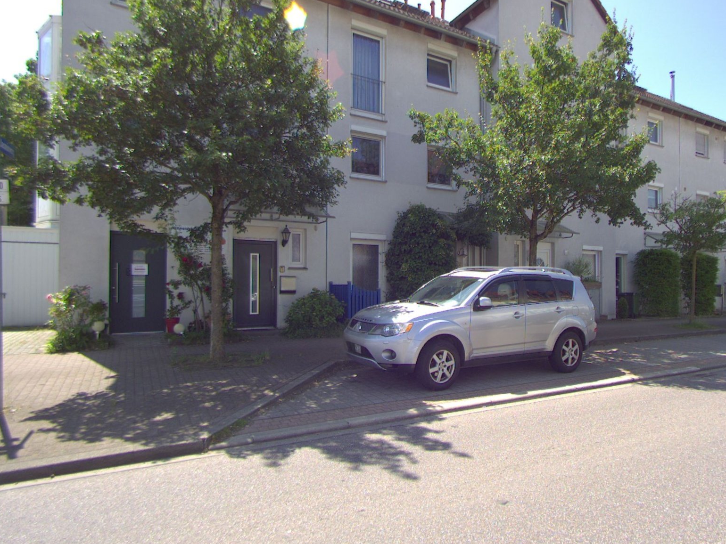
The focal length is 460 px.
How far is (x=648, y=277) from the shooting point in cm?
1652

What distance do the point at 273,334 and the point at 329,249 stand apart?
9.19 feet

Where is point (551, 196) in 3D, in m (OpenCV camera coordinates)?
(4.36, -1.68, 10.43)

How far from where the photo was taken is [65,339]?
27.9 feet

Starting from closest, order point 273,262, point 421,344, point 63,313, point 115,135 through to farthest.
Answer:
point 421,344, point 115,135, point 63,313, point 273,262

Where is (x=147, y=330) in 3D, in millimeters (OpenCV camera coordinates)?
(-4551, 1203, 10253)

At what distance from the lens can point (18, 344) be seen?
8631mm

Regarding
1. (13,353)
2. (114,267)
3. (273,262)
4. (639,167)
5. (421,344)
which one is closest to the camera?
(421,344)

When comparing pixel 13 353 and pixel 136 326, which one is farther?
pixel 136 326

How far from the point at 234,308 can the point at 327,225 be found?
9.96ft

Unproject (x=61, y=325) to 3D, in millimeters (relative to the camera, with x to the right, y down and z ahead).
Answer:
(-5307, 903, 8628)

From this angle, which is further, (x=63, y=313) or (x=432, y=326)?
(x=63, y=313)

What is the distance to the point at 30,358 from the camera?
24.3 ft

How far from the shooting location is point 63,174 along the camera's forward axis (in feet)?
20.6

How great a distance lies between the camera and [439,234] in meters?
12.1

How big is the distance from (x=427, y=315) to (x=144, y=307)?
6.89m

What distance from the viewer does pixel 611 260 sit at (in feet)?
53.2

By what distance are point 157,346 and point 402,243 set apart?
605cm

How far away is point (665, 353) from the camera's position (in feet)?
29.2

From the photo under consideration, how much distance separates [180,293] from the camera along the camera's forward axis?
10.5m

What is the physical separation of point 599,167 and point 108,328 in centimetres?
1037

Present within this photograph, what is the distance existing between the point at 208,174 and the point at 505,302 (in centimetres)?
477

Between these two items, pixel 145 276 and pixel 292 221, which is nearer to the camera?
pixel 145 276
